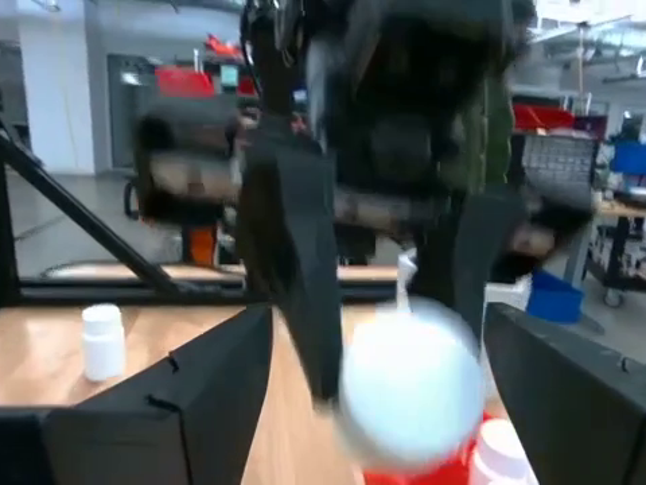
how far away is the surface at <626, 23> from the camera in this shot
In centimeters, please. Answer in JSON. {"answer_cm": 415.7}
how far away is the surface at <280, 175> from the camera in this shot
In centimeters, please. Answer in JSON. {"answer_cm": 14.0}
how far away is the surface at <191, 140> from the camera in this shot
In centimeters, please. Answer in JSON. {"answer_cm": 16.4}
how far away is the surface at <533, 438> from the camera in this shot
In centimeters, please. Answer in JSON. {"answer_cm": 8.2}
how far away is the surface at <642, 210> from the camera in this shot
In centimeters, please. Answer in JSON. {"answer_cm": 248.4}
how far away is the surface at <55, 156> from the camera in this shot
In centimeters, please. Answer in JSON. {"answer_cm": 466.0}
